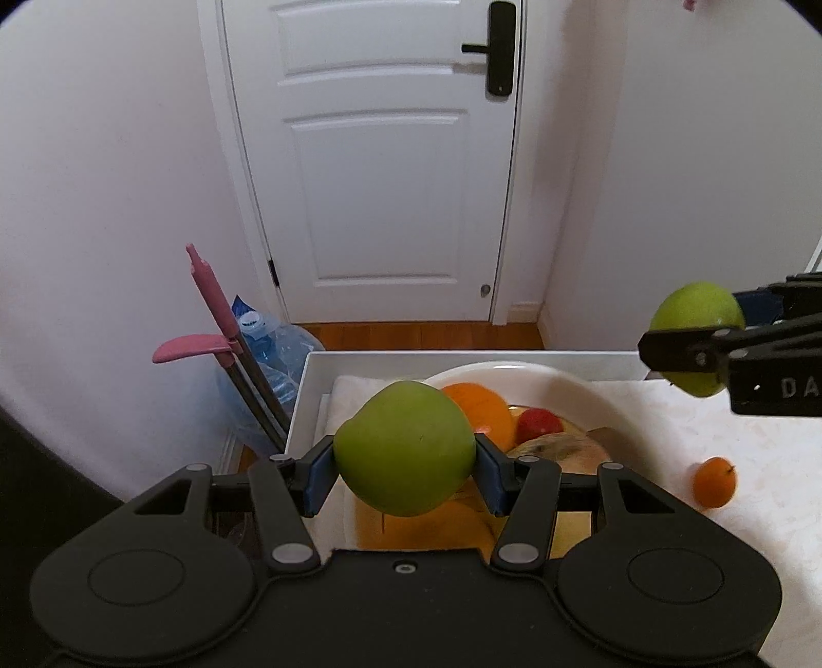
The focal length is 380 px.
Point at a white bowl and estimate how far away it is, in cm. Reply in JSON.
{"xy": [523, 384], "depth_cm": 26.0}
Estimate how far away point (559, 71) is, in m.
0.737
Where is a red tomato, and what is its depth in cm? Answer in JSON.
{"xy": [535, 423], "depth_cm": 23.2}
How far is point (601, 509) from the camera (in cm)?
7.7
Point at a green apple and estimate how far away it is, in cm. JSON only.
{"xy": [406, 450], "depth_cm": 11.9}
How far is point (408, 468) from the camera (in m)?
0.118
